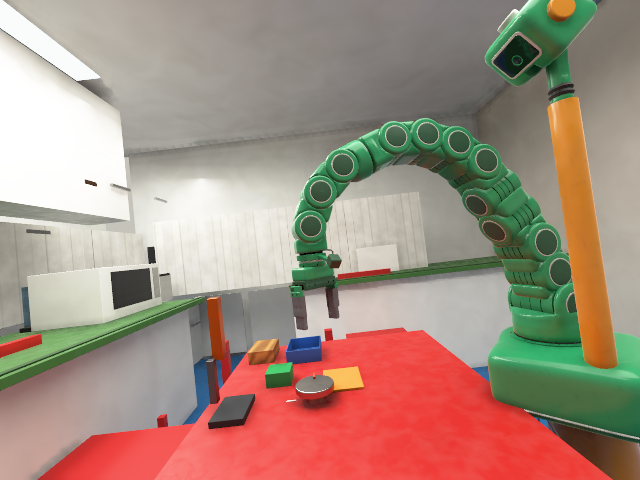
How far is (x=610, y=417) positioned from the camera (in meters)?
0.570

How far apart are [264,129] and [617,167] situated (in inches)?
124.81

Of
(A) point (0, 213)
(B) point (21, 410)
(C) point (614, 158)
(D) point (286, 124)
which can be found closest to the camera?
(B) point (21, 410)

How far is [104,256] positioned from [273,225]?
1.776 m

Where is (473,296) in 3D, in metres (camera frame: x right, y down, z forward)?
(1.342, 0.494, 2.578)

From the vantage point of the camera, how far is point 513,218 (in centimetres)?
72.7

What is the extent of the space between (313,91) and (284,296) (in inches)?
87.36

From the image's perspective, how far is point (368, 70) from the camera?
2.532 meters

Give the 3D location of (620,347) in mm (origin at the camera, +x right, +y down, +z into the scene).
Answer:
(678, 242, 665)

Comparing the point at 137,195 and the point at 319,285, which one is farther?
the point at 137,195

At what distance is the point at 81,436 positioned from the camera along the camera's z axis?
1330mm

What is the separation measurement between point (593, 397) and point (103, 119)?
10.195ft

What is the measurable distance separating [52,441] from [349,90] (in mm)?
3091

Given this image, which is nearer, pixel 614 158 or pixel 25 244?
pixel 614 158

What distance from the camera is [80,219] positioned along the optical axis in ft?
7.239

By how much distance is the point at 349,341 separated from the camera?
129.9cm

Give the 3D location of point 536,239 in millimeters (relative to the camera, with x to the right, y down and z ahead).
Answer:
(529, -1, 720)

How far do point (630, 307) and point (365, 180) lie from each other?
2589mm

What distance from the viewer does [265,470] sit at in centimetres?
57.4

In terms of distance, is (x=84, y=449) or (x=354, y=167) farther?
(x=84, y=449)

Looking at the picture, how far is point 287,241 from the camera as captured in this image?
2.845 metres

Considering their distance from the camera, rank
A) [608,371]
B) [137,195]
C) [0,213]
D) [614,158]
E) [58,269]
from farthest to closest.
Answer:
[137,195] > [58,269] > [614,158] > [0,213] > [608,371]

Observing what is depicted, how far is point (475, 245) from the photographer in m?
3.650
